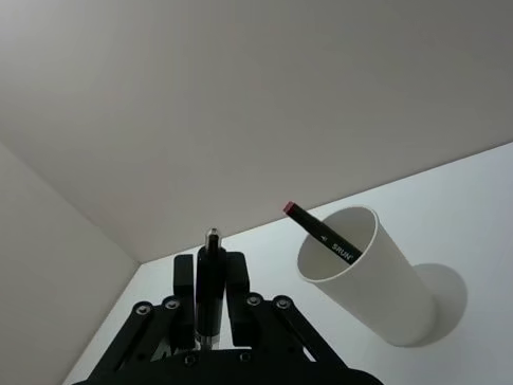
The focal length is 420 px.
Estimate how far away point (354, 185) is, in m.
0.61
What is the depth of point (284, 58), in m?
0.53
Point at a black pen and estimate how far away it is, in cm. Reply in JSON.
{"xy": [317, 228], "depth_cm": 40.3}
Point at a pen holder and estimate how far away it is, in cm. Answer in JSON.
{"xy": [381, 289], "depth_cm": 34.7}
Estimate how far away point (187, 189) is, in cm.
79.2
